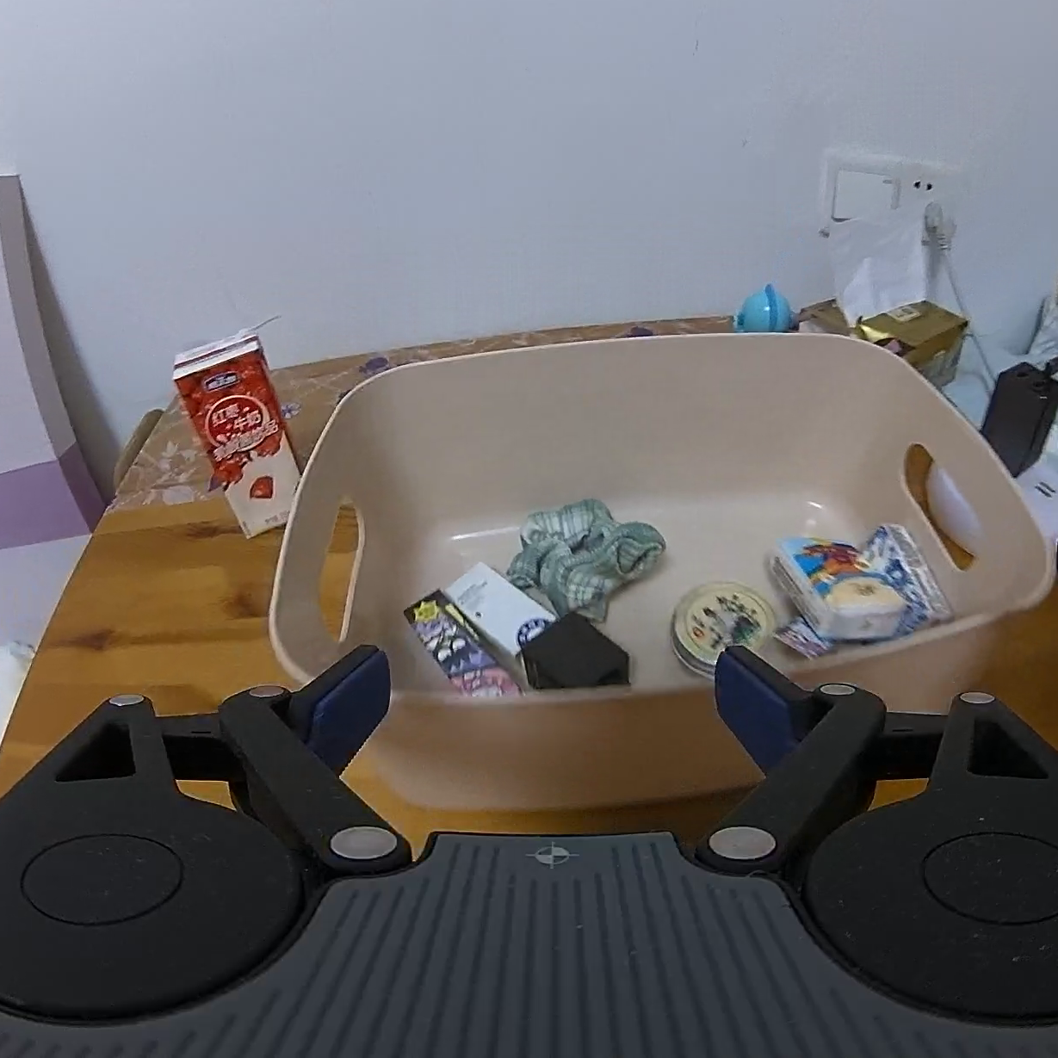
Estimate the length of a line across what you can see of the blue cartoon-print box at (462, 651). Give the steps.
Physical span ≈ 2.6 cm
Edges: (440, 668), (483, 636)
Apparent span = √((483 − 440)² + (668 − 636)²) = 54 px
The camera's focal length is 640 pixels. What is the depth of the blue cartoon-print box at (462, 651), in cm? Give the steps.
Depth = focal length × physical span ÷ apparent span = 640 × 2.6 ÷ 54 = 30.8 cm
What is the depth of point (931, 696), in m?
0.205
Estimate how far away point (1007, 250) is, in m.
0.572
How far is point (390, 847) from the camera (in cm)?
6.1
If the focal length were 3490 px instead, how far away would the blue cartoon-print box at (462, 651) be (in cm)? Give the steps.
Depth = focal length × physical span ÷ apparent span = 3490 × 2.6 ÷ 54 = 168.0 cm
